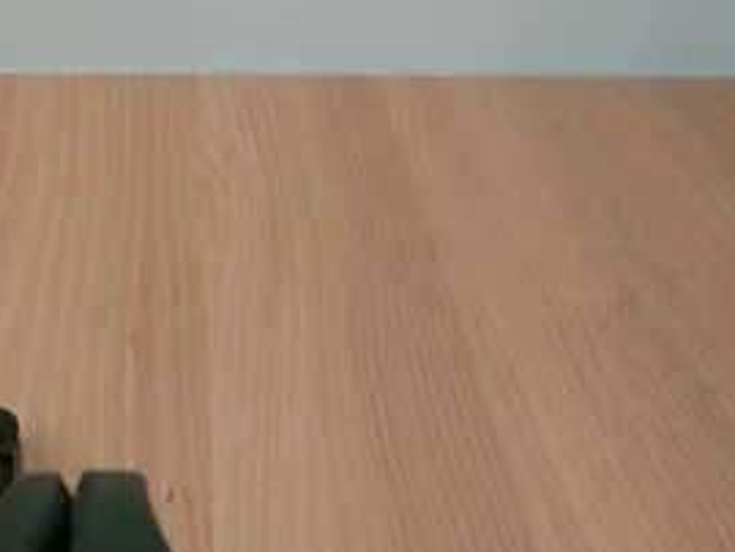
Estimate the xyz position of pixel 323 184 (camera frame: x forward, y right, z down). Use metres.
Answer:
(0.416, -0.018, -0.036)

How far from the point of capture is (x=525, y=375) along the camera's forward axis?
13.38 inches

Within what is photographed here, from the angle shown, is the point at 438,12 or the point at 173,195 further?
the point at 438,12

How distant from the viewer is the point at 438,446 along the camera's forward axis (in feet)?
1.021

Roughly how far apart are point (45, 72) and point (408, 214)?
186 millimetres

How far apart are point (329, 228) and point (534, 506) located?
5.37 inches

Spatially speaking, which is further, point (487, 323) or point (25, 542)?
point (487, 323)

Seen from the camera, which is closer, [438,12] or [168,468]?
[168,468]

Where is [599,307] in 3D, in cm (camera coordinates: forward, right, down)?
(37.3, 7.6, 1.0)

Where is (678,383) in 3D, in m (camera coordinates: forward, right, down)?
(0.347, 0.094, 0.033)

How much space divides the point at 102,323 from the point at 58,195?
7.8cm

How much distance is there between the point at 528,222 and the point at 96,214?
0.528 ft

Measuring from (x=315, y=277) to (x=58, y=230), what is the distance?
9.4 centimetres

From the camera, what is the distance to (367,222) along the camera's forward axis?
1.306 ft

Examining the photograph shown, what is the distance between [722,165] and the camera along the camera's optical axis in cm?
46.0

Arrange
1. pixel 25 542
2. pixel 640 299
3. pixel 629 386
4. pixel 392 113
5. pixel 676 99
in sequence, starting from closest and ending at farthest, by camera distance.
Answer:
pixel 25 542, pixel 629 386, pixel 640 299, pixel 392 113, pixel 676 99

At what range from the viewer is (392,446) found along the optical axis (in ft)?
1.012

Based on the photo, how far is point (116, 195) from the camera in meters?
0.393

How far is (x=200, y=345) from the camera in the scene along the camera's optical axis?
1.090 ft

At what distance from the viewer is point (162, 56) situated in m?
0.472

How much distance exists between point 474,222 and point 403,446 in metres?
0.122

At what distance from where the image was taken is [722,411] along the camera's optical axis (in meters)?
0.339

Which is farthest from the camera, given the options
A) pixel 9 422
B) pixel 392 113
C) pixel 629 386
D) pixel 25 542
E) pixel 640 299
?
pixel 392 113
